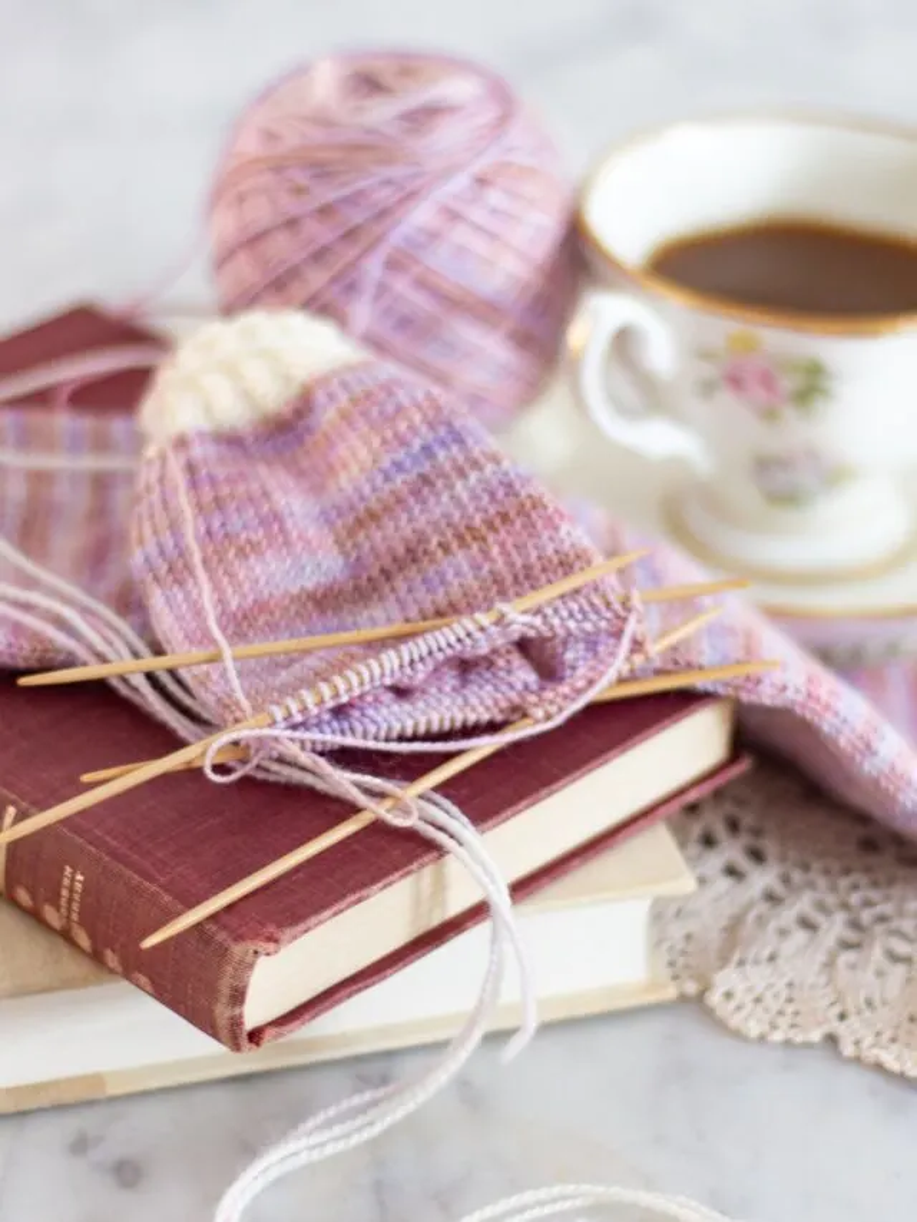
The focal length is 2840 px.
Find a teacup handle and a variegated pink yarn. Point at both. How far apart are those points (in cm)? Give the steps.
Teacup handle: pixel (654, 363), depth ≈ 64.9 cm
Variegated pink yarn: pixel (403, 218), depth ≈ 65.2 cm
Gap in the image plane ≈ 6.6 cm
Depth gap = 65.2 - 64.9 = 0.3 cm
Total distance = √(gap in the image plane² + depth gap²) = √(6.6² + 0.3²) = 6.6 cm
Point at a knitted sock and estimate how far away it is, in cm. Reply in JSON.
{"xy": [350, 535], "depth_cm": 57.6}
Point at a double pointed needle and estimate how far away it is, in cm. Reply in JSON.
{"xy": [327, 638], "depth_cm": 54.5}
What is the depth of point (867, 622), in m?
0.642
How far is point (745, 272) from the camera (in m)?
0.685
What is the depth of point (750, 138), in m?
0.696
